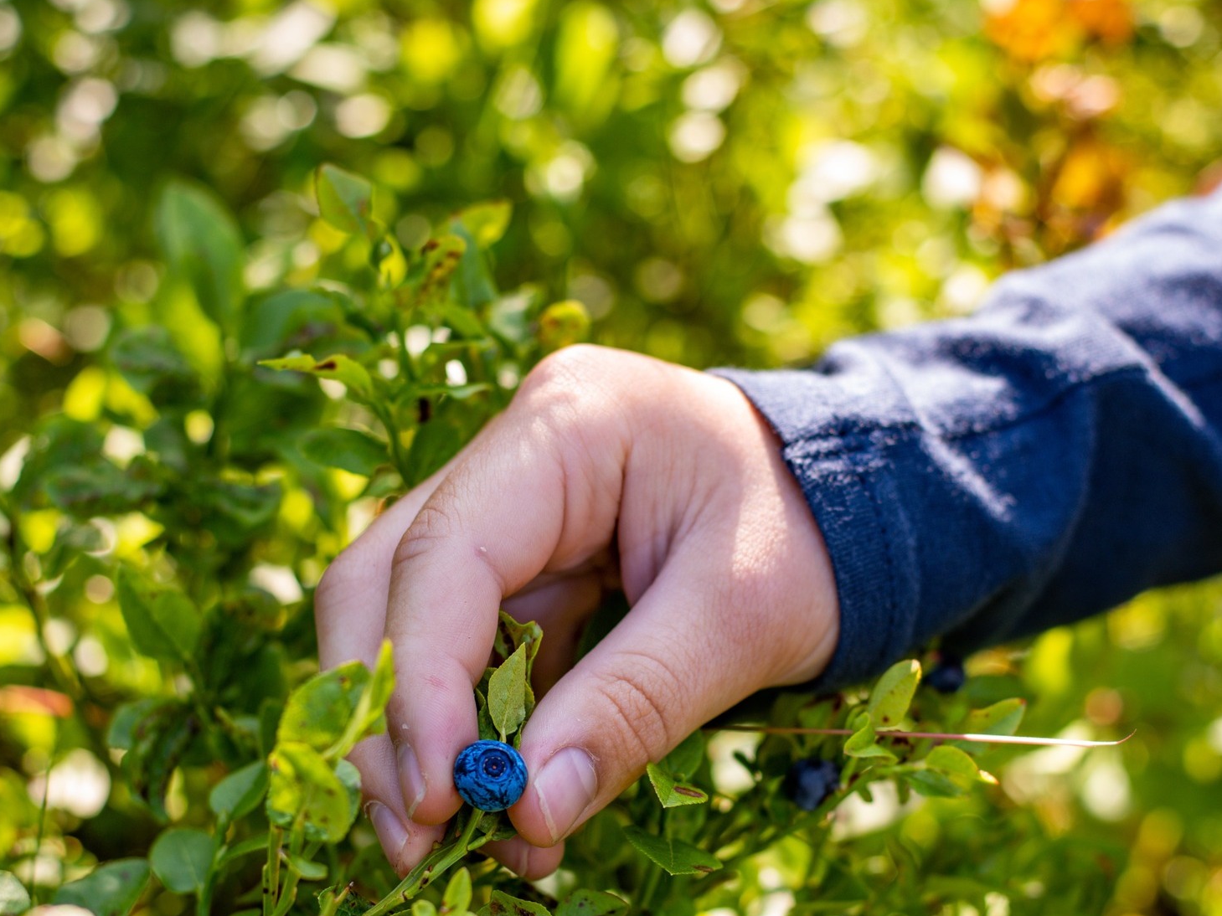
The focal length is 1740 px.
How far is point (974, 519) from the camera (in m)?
0.314
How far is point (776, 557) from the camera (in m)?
0.287
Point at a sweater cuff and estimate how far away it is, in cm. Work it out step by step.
Position in the image: (849, 500)
Edges: (837, 350), (888, 663)
Size in the image = √((888 − 837)² + (663 − 350)²) = 317 px
True size ≈ 5.5 cm
Depth = focal length × true size / size in the image = 1740 × 5.5 / 317 = 30.2 cm
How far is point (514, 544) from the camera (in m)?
0.269
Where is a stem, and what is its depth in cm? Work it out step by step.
Position in the image: (935, 733)
Edges: (708, 725), (1124, 743)
Size in the image = √((1124 − 708)² + (743 − 725)²) = 416 px
True size ≈ 6.2 cm
Depth = focal length × true size / size in the image = 1740 × 6.2 / 416 = 25.9 cm
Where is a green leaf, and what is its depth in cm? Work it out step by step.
Position in the image: (202, 249)
Edges: (172, 181), (236, 331)
Size in the image = √((236 − 172)² + (331 − 181)²) = 163 px
True size ≈ 3.3 cm
Depth = focal length × true size / size in the image = 1740 × 3.3 / 163 = 35.2 cm
